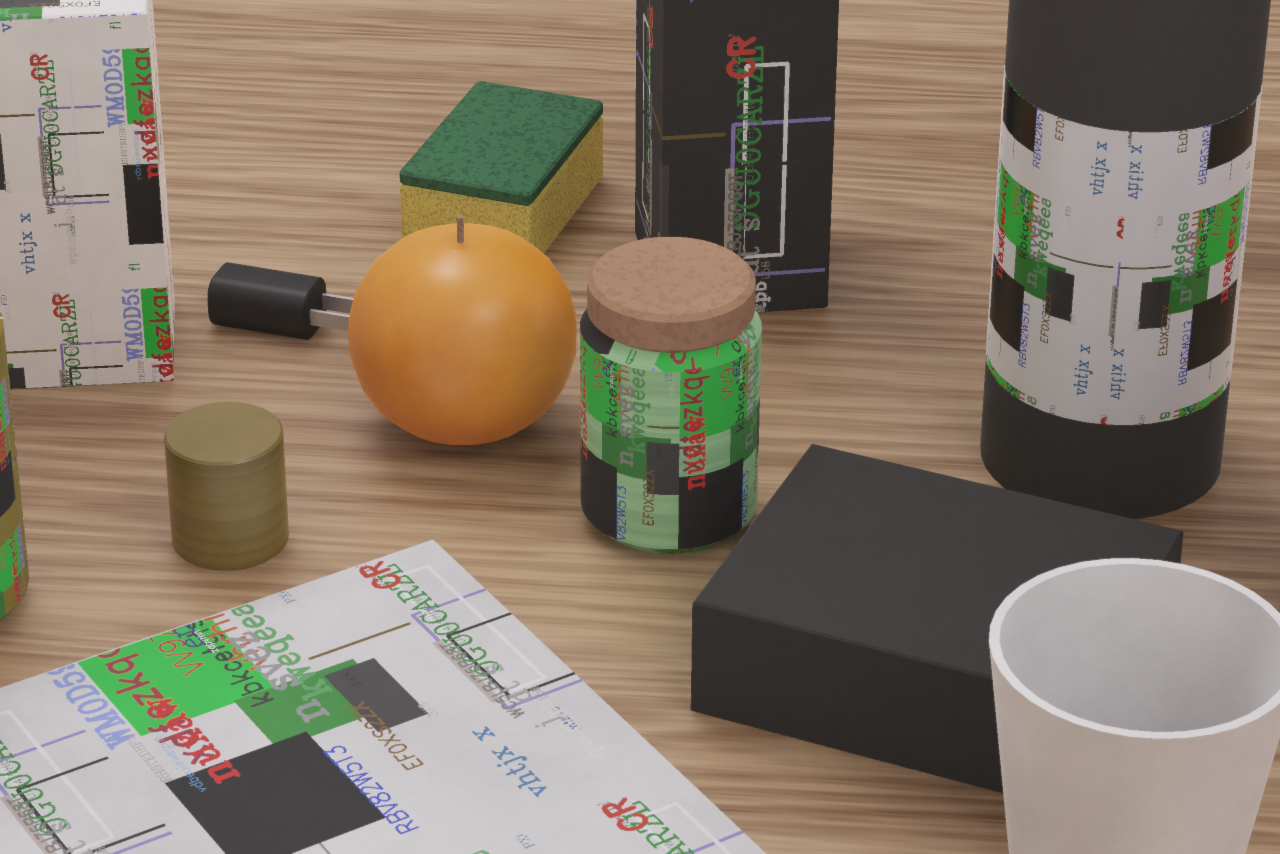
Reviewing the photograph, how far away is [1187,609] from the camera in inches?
42.90

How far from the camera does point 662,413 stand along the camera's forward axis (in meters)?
1.235

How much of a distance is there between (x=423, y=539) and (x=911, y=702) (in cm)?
21.1

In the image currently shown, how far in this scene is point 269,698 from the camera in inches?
47.19

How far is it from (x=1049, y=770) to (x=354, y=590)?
306 millimetres

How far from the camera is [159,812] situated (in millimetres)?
1147

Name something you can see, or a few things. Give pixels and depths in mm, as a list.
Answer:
- box (885, 608): 1167 mm
- jar (670, 394): 1231 mm

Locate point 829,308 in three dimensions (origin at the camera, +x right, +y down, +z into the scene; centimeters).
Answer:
(7.4, -4.6, 141.8)

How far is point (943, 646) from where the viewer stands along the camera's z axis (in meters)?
1.150

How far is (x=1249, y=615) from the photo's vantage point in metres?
1.075

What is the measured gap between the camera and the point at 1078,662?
1.099 metres

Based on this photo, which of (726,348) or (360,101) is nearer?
(726,348)

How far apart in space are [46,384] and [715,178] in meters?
0.264

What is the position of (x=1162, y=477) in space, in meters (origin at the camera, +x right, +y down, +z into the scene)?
(0.185, 0.018, 1.286)

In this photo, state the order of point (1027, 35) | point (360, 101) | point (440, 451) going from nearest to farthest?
1. point (1027, 35)
2. point (440, 451)
3. point (360, 101)

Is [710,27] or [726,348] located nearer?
[726,348]

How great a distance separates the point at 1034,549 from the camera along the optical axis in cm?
119.6

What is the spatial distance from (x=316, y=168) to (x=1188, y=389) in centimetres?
41.9
